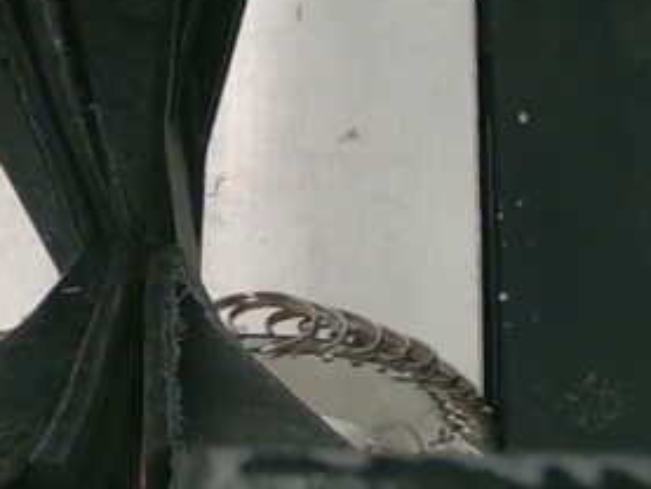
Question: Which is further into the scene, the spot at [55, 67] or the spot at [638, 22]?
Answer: the spot at [638, 22]

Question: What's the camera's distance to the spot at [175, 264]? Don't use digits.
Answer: thirteen centimetres

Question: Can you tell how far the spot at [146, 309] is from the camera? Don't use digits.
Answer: twelve centimetres

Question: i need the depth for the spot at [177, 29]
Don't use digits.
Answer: thirteen centimetres

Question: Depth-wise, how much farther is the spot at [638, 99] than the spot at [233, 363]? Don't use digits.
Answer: twenty-two centimetres

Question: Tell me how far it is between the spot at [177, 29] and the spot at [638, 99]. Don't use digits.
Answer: twenty-two centimetres

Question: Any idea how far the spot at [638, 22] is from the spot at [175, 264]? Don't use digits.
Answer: twenty-four centimetres

